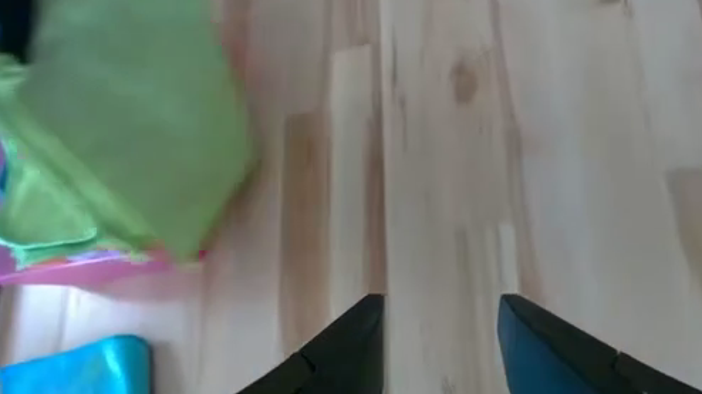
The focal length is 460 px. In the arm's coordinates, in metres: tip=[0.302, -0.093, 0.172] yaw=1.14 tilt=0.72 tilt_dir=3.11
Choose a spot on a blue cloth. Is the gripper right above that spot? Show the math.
Blue cloth: at (93, 377)
Where the gripper would land: (524, 358)
Gap right in the image ≈ -0.338 m
Gap up in the image ≈ -0.010 m
Image right, in the arm's axes = (cos(yaw), sin(yaw)) = (cos(1.14), sin(1.14)) = (0.418, 0.909)
Image up, in the arm's axes = (-sin(yaw), cos(yaw)) = (-0.909, 0.418)
Move = gap right × image right + gap up × image up = -0.338 × (0.418, 0.909) + (-0.010) × (-0.909, 0.418) = (-0.132, -0.311) m
New position = tip + move = (0.302, -0.093) + (-0.132, -0.311) = (0.170, -0.404) m
Length of the move = √((-0.132)² + (-0.311)²) = 0.338 m
Lined up (within 0.02 m)? 0.338 ≥ 0.02, so no
